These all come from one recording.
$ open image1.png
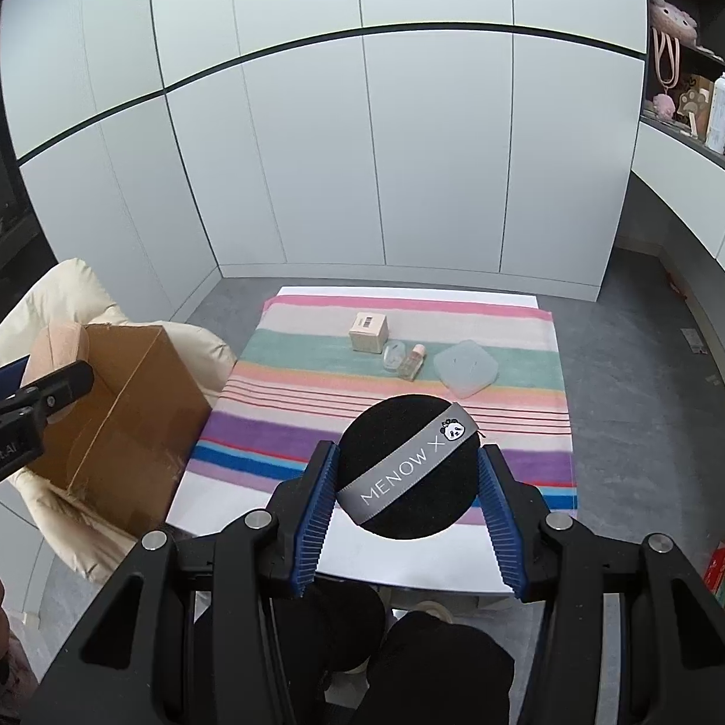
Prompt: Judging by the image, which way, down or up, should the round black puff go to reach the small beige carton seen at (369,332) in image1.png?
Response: Up.

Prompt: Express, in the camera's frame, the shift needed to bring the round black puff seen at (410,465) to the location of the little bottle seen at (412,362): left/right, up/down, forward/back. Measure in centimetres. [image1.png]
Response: Right by 1.2 centimeters / up by 3.1 centimeters / forward by 46.1 centimeters.

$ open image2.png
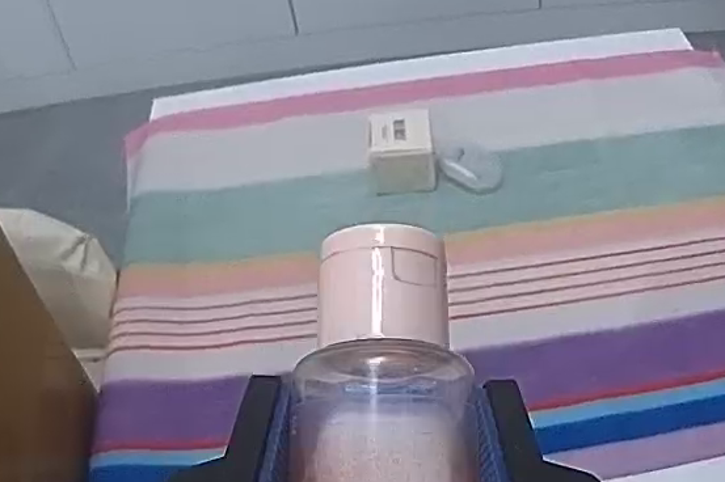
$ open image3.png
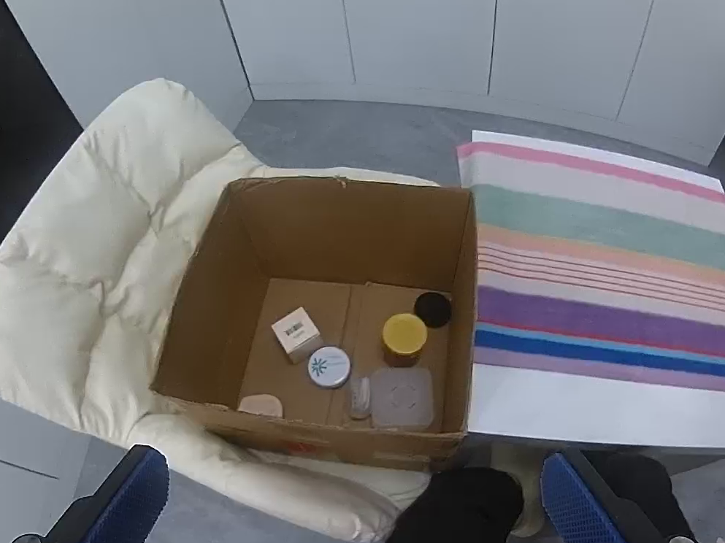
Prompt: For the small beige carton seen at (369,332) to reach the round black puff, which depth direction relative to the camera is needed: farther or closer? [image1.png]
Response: Closer.

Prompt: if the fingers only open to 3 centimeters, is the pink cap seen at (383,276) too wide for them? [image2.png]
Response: No.

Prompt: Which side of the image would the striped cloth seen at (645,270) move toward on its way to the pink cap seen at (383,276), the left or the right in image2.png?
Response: Left.

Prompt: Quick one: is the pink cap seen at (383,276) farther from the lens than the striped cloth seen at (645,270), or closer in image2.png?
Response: Closer.

